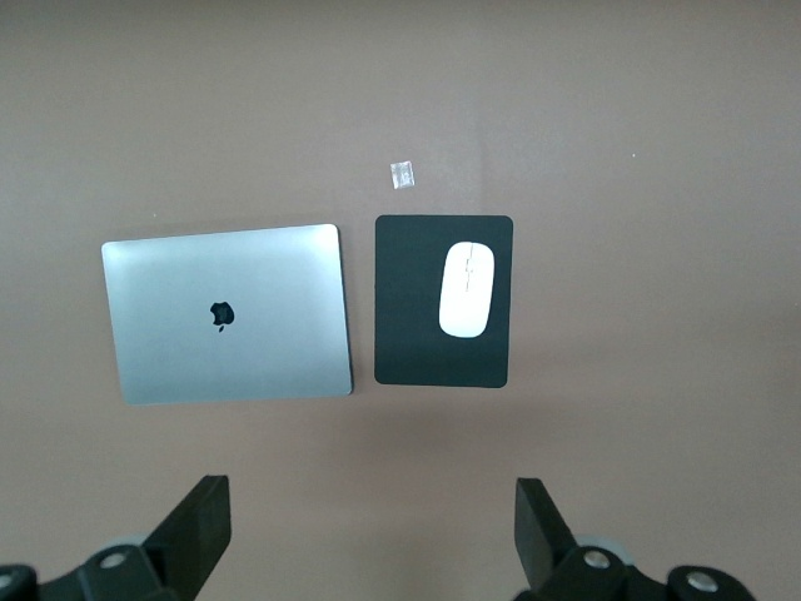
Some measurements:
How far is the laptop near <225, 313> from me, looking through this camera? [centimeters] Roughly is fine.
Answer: 61 centimeters.
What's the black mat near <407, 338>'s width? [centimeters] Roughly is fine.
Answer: 16 centimeters.
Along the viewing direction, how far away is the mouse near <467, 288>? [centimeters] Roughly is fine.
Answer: 59 centimeters.
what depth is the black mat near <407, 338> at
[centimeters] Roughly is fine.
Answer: 60 centimeters.
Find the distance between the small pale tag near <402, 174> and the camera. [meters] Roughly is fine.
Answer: 0.58 meters.
